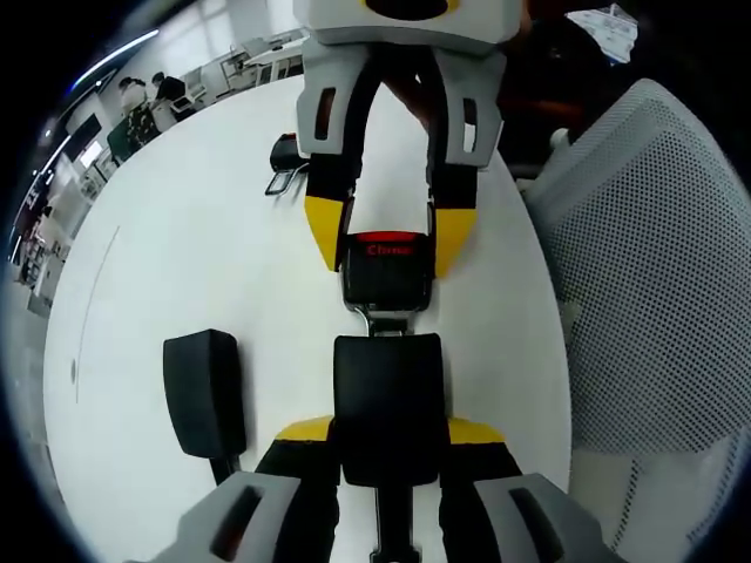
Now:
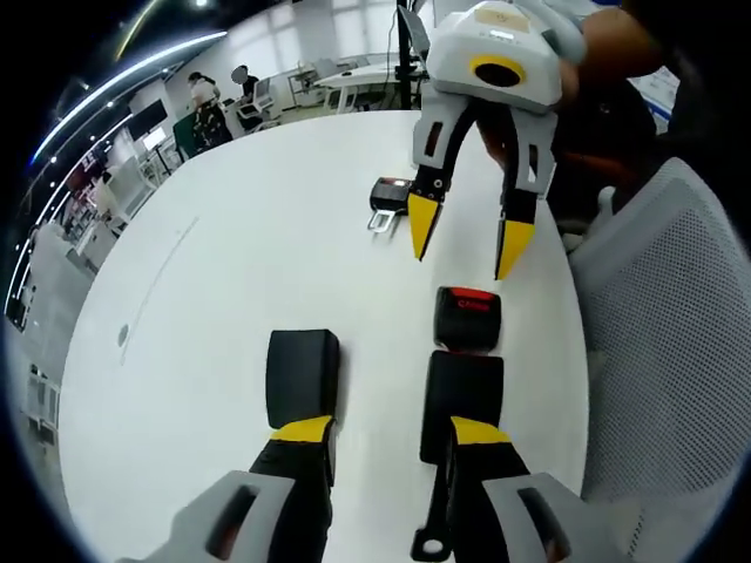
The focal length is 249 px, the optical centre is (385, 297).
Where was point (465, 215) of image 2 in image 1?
[384, 158]
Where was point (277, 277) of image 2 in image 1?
[179, 271]
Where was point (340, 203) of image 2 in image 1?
[243, 174]
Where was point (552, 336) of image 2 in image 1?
[509, 289]
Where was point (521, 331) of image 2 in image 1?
[466, 288]
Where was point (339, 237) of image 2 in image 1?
[239, 211]
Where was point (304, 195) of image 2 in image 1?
[210, 174]
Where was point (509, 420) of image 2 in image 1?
[465, 409]
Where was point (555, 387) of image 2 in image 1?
[523, 357]
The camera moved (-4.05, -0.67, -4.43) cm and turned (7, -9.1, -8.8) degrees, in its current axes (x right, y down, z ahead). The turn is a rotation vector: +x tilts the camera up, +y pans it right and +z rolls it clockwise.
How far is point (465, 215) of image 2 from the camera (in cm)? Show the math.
Same point in image 1: (384, 158)
Lens distortion: too large to triangulate
Depth ≈ 26.4 cm
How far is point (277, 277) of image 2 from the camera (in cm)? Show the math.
Same point in image 1: (179, 271)
Lens distortion: too large to triangulate
Depth ≈ 24.2 cm
